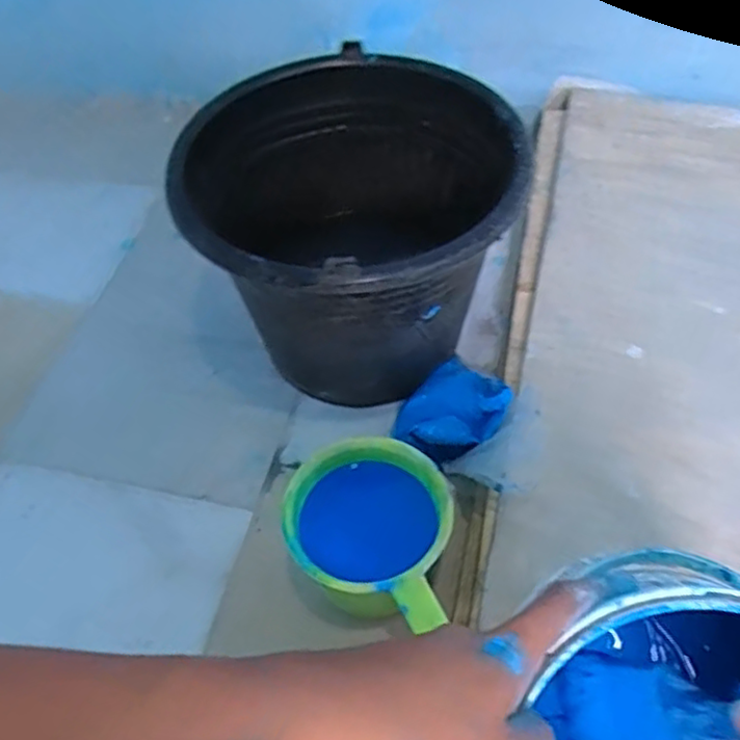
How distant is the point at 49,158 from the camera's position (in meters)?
1.01

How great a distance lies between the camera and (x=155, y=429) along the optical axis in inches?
29.32

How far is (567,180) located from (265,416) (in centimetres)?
43.9

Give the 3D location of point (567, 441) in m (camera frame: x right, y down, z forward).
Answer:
(0.177, 0.064, 0.619)

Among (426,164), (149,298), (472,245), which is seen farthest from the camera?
(149,298)

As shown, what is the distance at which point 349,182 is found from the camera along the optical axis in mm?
756

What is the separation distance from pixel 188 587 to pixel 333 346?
26.4 cm

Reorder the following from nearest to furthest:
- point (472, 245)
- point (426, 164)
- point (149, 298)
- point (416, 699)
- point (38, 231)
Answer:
point (416, 699)
point (472, 245)
point (426, 164)
point (149, 298)
point (38, 231)

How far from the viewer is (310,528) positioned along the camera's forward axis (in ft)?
2.09

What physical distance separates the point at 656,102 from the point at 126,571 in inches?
32.35

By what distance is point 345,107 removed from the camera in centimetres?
71.7

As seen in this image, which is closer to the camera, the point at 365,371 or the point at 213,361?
the point at 365,371

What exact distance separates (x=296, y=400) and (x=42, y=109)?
0.64 meters

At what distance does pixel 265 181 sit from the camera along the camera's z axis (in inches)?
27.88

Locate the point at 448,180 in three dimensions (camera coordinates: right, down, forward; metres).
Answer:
(0.084, -0.203, 0.741)

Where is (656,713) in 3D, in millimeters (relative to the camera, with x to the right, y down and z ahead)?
(131, 157, 317)

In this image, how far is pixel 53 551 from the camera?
67.9 cm

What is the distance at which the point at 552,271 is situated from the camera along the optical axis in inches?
28.73

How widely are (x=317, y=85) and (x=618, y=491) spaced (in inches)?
18.96

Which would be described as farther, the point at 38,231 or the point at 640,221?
the point at 38,231

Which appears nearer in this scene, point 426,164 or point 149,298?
point 426,164

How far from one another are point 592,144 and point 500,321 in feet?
0.82

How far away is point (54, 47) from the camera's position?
101.4cm
